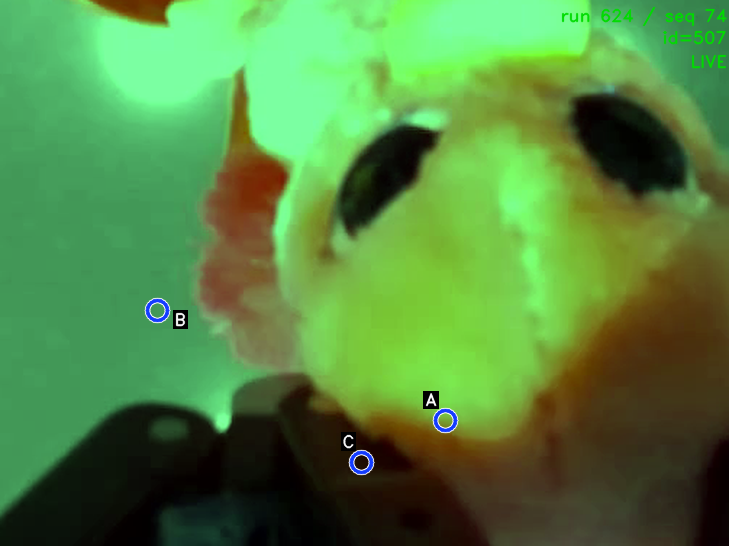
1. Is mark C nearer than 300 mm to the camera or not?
Yes
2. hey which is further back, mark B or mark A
Mark B
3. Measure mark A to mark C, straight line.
10 mm
